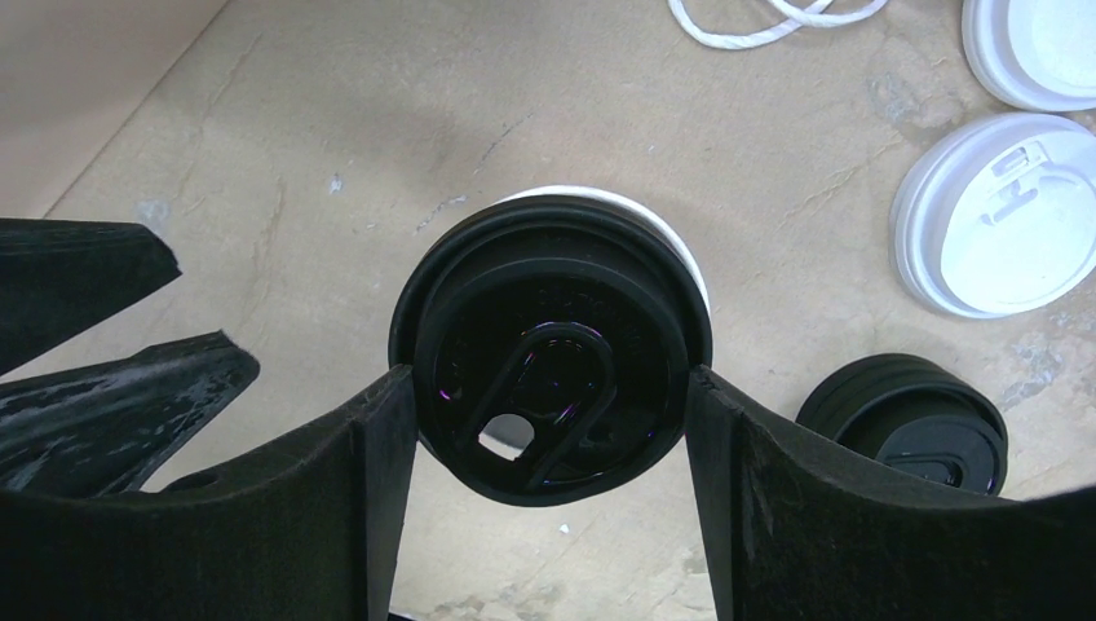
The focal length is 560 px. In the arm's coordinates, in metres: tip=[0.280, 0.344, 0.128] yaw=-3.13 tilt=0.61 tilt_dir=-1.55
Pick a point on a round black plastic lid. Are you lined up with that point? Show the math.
Round black plastic lid: pixel (892, 406)
Going straight down, the gripper lands at: (552, 377)
Error right in the picture: about 0.152 m
Error up in the picture: about -0.051 m
Picture right, in the arm's axes = (cos(yaw), sin(yaw)) = (cos(-3.13), sin(-3.13)) = (-1.000, -0.012)
Picture up, in the arm's axes = (-sin(yaw), cos(yaw)) = (0.012, -1.000)
Move = error right * picture right + error up * picture up = 0.152 * (-1.000, -0.012) + (-0.051) * (0.012, -1.000) = (-0.153, 0.049) m
Target = tip + move = (0.280, 0.344) + (-0.153, 0.049) = (0.127, 0.393) m
Distance to move = sqrt((-0.153)^2 + 0.049^2) = 0.161 m
Lined up (within 0.02 m)? 0.161 >= 0.02, so no
